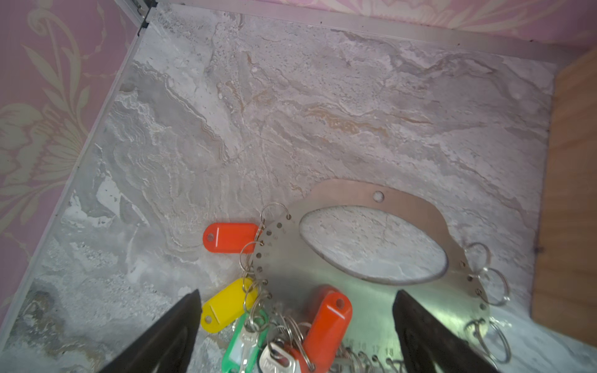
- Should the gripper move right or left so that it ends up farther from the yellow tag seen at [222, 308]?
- right
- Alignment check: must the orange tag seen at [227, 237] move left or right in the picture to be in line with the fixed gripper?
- right
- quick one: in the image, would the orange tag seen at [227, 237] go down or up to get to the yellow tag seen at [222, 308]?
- down
